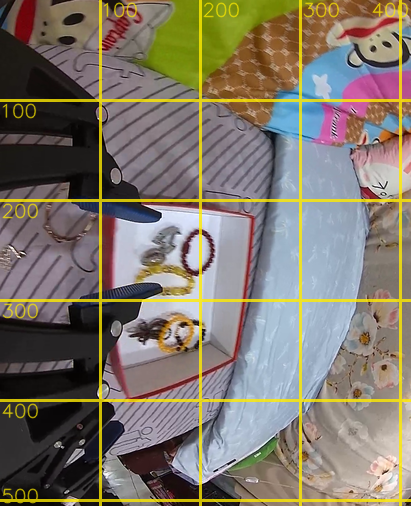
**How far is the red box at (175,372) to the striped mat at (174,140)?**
31.9 centimetres

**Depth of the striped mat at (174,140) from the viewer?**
24.9 centimetres

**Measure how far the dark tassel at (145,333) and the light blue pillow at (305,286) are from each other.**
39.9 centimetres

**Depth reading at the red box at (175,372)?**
27.3 centimetres

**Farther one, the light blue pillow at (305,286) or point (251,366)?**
The light blue pillow at (305,286)

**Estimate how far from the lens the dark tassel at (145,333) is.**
26.9 centimetres

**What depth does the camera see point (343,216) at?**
59.6 centimetres

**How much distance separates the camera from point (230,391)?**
41.6 centimetres

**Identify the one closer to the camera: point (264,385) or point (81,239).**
Point (81,239)

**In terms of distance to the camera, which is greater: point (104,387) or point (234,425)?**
Point (234,425)

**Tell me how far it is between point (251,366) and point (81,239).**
40.2 centimetres

